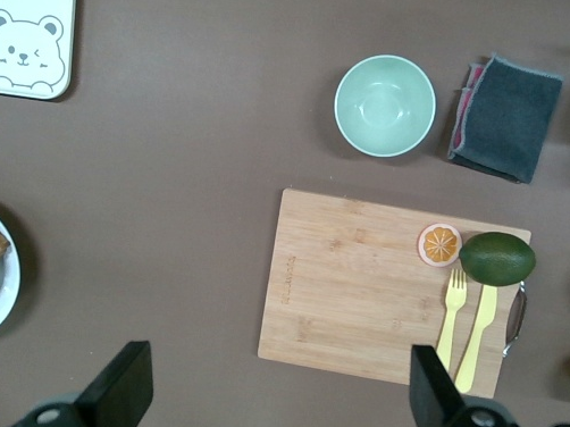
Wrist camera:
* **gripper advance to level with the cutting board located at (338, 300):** 412mm.
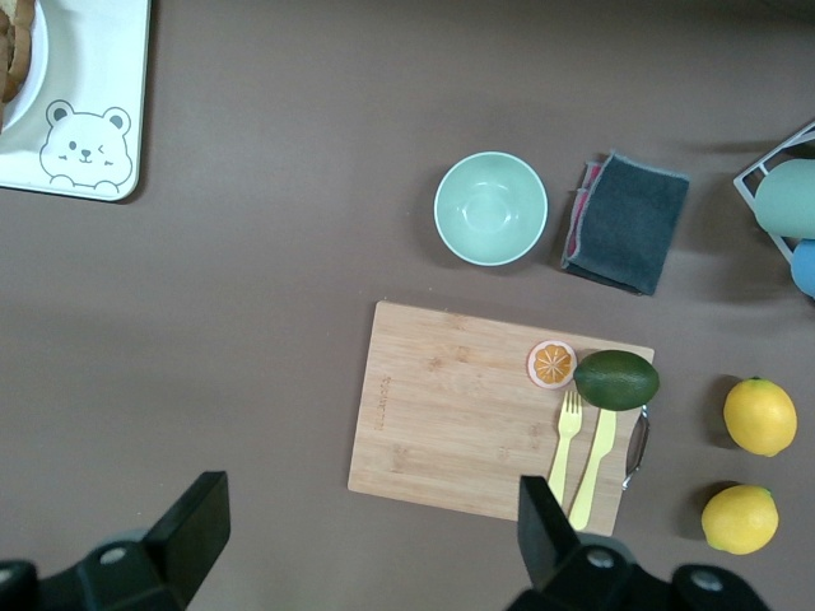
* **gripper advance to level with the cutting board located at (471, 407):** 410mm.
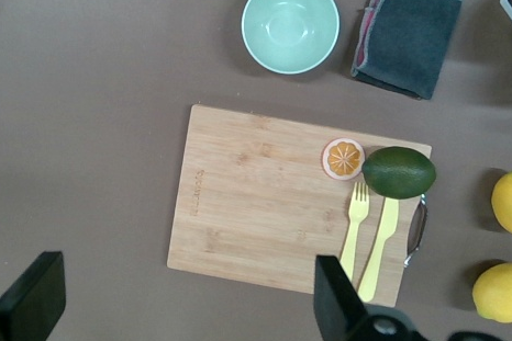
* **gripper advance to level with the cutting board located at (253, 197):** 412mm.
